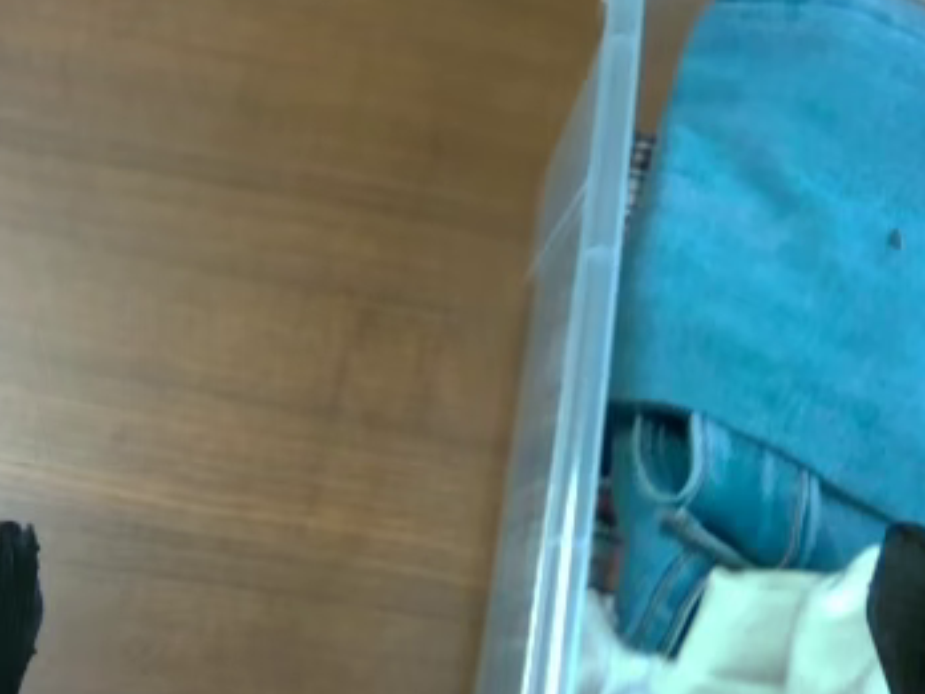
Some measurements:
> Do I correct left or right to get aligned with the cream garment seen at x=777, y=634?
Right
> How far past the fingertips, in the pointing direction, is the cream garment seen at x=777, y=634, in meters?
0.090 m
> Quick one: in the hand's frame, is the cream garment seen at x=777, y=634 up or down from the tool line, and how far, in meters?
Down 0.115 m
